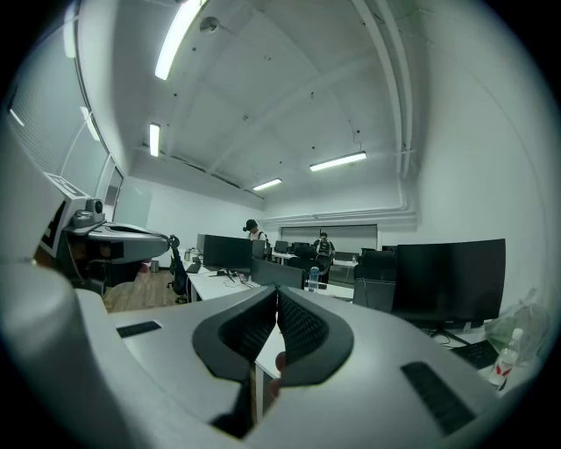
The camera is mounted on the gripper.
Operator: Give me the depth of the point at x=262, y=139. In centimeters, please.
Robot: 287.5cm
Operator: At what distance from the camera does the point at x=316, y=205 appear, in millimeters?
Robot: 4166mm
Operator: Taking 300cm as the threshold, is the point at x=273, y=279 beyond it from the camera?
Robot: no
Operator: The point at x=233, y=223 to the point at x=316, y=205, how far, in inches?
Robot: 122.7in
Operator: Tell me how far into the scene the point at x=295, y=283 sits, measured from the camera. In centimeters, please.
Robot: 98.7cm
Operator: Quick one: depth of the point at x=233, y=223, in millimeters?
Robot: 4902mm
